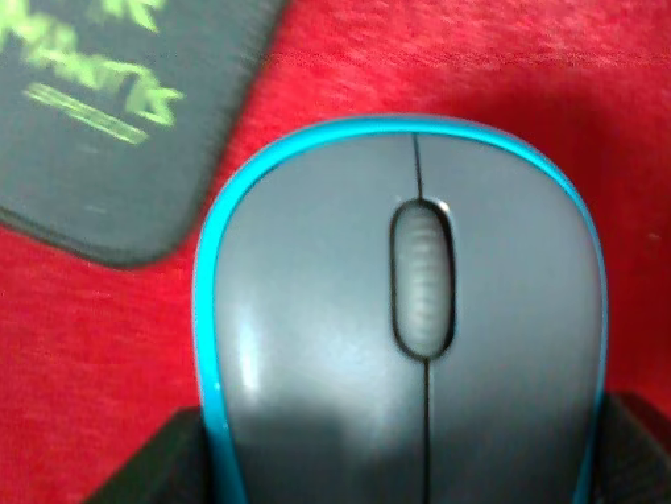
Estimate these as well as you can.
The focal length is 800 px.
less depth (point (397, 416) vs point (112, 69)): point (397, 416)
